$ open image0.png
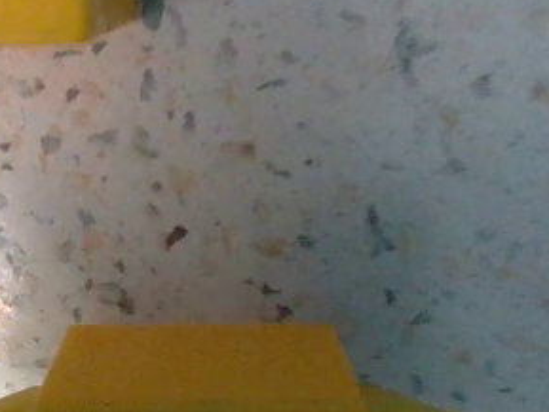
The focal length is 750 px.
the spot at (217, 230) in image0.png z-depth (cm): 9.8
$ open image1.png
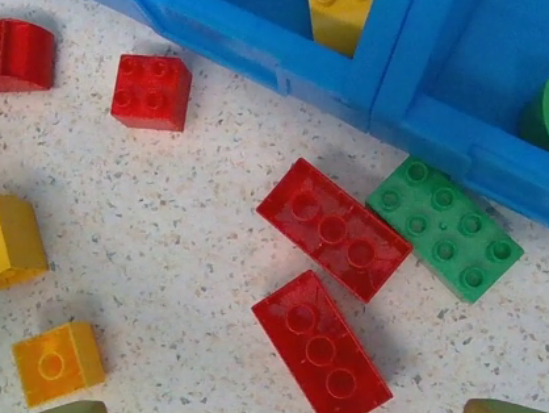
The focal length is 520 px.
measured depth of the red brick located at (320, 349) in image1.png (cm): 21.8
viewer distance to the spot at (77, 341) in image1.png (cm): 23.7
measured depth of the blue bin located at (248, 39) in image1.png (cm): 20.9
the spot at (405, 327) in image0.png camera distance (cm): 10.3
